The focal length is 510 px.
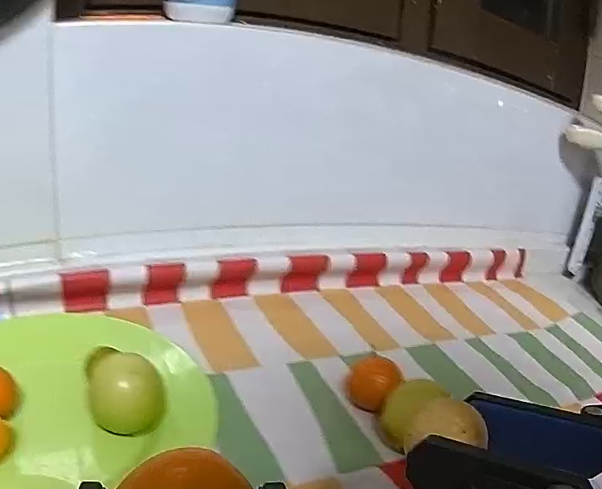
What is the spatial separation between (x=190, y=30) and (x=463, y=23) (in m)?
0.37

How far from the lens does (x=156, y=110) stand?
0.40 m

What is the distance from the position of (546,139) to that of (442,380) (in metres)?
0.41

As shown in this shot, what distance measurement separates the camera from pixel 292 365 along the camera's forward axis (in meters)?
0.38

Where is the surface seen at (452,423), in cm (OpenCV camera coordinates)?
(4.6, 5.0, 14.0)

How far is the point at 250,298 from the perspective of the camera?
0.47 m

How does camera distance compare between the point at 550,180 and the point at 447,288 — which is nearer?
the point at 447,288

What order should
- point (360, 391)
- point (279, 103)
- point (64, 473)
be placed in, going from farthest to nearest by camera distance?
1. point (279, 103)
2. point (360, 391)
3. point (64, 473)

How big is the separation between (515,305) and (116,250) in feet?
1.49

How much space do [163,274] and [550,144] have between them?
0.54 m

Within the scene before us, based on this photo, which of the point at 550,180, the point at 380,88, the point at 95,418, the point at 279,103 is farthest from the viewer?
the point at 550,180

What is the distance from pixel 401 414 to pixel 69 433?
206 millimetres

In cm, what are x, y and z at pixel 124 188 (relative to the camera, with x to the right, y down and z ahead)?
(-14.5, -5.0, 40.9)

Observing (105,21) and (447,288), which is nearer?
(105,21)

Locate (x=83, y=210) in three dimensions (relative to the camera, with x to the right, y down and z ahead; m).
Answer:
(-0.177, -0.033, 0.398)

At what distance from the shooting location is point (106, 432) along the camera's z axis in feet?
0.90

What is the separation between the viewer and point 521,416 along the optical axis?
14.5 centimetres

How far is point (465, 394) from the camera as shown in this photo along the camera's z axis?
390 millimetres

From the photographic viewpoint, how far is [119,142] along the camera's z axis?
0.39 metres

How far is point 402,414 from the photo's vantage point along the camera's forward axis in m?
0.30

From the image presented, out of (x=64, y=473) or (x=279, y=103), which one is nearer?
(x=64, y=473)

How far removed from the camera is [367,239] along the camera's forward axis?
54.6 cm

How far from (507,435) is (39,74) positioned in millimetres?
377
